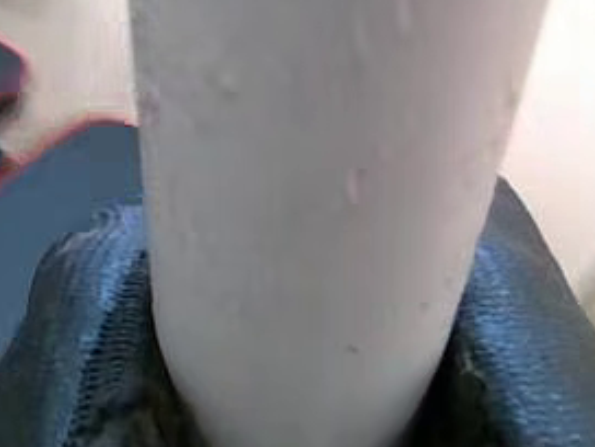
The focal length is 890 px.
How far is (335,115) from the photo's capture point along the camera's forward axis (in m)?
0.05

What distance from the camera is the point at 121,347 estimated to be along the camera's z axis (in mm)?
66

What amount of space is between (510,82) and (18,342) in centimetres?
4.1

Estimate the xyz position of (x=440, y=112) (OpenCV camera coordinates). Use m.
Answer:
(0.008, -0.007, 0.055)

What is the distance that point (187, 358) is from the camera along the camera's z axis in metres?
0.06

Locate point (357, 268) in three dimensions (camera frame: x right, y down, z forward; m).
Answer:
(0.004, 0.003, 0.056)

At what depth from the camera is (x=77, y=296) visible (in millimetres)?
69

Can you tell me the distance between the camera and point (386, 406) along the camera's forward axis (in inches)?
2.55

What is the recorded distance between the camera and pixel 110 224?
3.06 inches

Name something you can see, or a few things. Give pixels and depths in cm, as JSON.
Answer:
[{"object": "handle", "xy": [333, 112], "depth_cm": 5.3}]

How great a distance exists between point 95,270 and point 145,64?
0.02m

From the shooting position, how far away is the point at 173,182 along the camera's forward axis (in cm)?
5.6

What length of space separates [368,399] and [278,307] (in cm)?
1.1

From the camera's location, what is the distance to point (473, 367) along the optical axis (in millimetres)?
66
